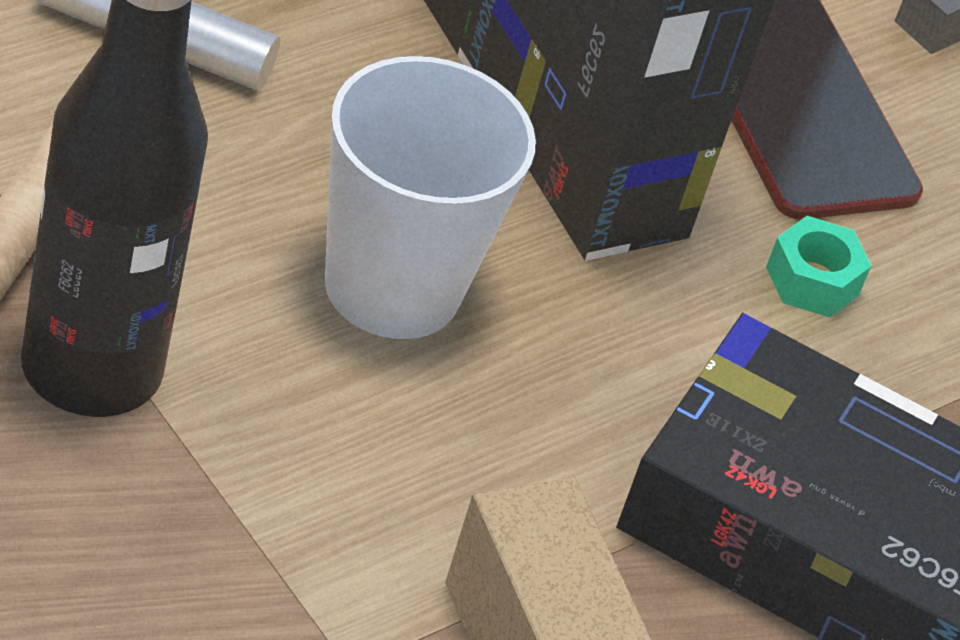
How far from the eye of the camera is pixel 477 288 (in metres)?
1.392

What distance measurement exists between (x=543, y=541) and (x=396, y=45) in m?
0.345

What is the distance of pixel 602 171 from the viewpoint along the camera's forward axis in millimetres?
1383

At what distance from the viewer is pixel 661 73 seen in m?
1.336

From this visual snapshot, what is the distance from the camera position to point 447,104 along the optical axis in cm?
135.1

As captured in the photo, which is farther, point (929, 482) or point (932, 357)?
point (932, 357)

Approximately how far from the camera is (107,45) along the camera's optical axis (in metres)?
1.179

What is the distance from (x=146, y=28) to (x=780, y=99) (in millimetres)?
433

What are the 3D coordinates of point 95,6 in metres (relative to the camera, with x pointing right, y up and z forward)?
(-0.175, 0.143, 1.438)

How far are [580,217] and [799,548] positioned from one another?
0.214m

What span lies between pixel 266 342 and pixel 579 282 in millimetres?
151

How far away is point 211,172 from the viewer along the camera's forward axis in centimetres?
140.8

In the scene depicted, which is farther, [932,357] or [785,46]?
[785,46]

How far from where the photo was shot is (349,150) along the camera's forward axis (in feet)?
4.240

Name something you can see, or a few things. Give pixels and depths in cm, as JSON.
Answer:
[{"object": "cup", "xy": [428, 149], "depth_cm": 136.7}]

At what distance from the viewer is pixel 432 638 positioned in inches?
49.59

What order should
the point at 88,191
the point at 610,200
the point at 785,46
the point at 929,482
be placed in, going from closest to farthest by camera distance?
the point at 88,191 → the point at 929,482 → the point at 610,200 → the point at 785,46

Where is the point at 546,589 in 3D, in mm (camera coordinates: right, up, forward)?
(25, -103, 1210)
